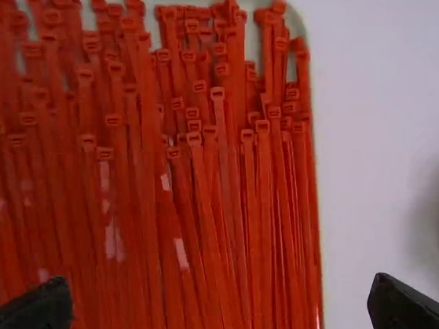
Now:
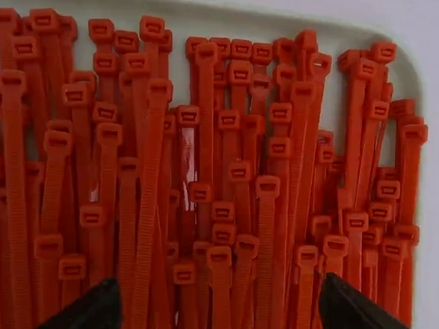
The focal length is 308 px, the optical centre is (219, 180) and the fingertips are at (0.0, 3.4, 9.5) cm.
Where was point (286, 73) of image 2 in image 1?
[220, 24]
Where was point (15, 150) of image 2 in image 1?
[57, 83]
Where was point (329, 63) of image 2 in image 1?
[246, 15]
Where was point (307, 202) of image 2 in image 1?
[243, 104]
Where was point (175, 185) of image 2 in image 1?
[160, 100]
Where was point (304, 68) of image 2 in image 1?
[230, 19]
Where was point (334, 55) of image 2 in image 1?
[249, 11]
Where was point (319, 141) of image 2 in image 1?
[246, 67]
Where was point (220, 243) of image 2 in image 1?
[193, 131]
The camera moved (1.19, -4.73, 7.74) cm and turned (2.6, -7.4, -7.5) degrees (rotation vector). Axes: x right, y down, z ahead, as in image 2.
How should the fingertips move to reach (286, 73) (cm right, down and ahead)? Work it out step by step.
Same point in image 1: (220, 24)
Lens distortion: small
With the camera's turn undone = (220, 24) rotated by (-2.6, 7.4, 7.5) degrees = (279, 43)
Shift in y = 43 - 73 = -30 px
Pixels from centre = 43 - 180 = -137 px
Depth = (focal length * move down - pixels from centre * move ahead) / shift = (308 * (-4.73) - (-137) * 7.74) / (-30) = (-1456.84 - (-1060.38)) / (-30) = -396.46 / (-30) = 13.2 cm
Right of the camera = (x - centre x) * depth / focal length = (286 - 219) * 13.2 / 308 = 2.9 cm
Down from the camera = (y - centre y) * depth / focal length = (73 - 180) * 13.2 / 308 = -4.6 cm
Offset = (right, down, depth) - fingertips = (2.9, -4.6, 13.2) - (0.0, 3.4, 9.5) = (2.9, -8.0, 3.7) cm
Is that point where the fingertips would close? no
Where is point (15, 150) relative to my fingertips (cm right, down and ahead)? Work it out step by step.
Same point in image 1: (57, 83)
Lens distortion: small
With the camera's turn undone = (57, 83) rotated by (-2.6, 7.4, 7.5) degrees = (118, 86)
Shift in x = 118 - 15 = 103 px
Pixels from centre = 118 - 219 = -101 px
Depth = (focal length * move right - pixels from centre * move ahead) / shift = (308 * 1.19 - (-101) * 7.74) / 103 = (366.52 - (-781.74)) / 103 = 1148.26 / 103 = 11.1 cm
Right of the camera = (x - centre x) * depth / focal length = (15 - 219) * 11.1 / 308 = -7.4 cm
Down from the camera = (y - centre y) * depth / focal length = (150 - 180) * 11.1 / 308 = -1.1 cm
Offset = (right, down, depth) - fingertips = (-7.4, -1.1, 11.1) - (0.0, 3.4, 9.5) = (-7.4, -4.5, 1.6) cm
Is that point where the fingertips would close? no
